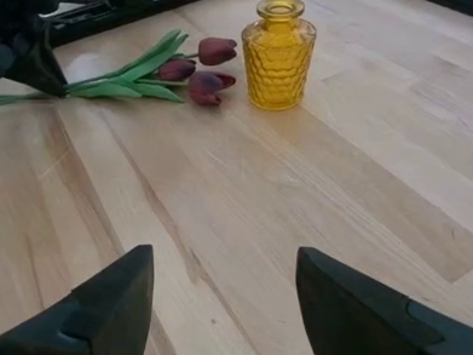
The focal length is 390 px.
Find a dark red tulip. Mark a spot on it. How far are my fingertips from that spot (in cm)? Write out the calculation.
Where the fingertips would meet: at (228, 258), depth ≈ 10.9 cm
Dark red tulip: at (217, 52), depth ≈ 45.7 cm
Forward = object depth − fingertip depth = 45.7 − 10.9 = 34.8 cm
Right of the fingertips ≈ 2.0 cm
Down from the fingertips ≈ -18.2 cm
Straight-line distance = √(forward² + right² + down²) = √(34.8² + 2.0² + (-18.2)²) = 39.3 cm
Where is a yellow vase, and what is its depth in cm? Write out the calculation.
Position in the image: (278, 38)
Edges: (244, 53), (311, 53)
Span in the image = 311 − 244 = 67 px
Actual span ≈ 6.5 cm
Distance from the camera = focal length × actual span ÷ span in the image = 390 × 6.5 ÷ 67 = 37.8 cm
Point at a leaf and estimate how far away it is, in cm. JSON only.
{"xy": [149, 64], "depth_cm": 47.4}
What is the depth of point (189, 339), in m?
0.262
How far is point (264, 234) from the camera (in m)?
0.314
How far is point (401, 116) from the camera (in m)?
0.393
